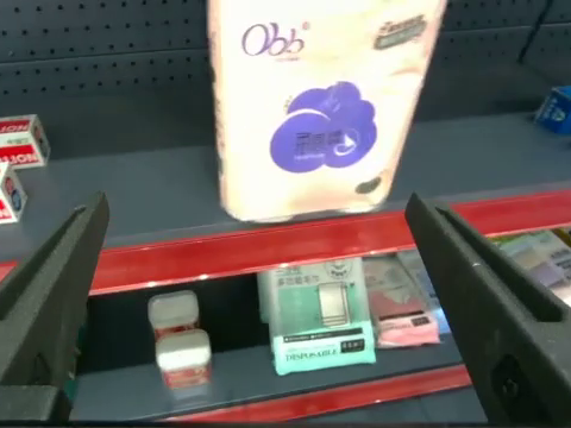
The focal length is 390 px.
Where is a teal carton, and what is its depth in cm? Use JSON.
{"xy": [317, 297], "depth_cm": 64.9}
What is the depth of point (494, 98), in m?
0.492
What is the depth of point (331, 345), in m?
0.647
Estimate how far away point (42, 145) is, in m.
0.408
